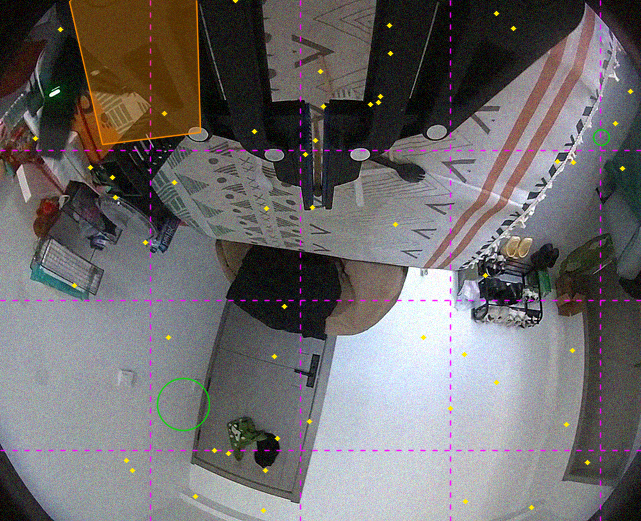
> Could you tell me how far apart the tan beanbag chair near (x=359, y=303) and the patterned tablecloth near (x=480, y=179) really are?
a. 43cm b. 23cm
a
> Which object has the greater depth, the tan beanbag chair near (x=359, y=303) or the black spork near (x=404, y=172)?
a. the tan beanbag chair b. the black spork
a
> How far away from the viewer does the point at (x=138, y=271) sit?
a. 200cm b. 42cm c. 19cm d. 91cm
d
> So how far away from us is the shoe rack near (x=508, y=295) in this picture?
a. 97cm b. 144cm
b
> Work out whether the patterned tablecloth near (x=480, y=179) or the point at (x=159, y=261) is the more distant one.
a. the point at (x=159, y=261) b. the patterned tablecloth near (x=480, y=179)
a
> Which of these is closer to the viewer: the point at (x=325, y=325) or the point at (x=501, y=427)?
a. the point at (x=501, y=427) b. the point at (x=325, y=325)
b
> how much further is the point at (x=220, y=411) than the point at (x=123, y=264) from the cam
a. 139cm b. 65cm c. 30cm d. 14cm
b
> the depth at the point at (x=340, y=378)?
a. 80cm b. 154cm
b
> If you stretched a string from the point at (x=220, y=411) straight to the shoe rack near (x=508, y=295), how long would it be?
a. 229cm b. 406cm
a
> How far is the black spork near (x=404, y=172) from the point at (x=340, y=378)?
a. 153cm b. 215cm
a
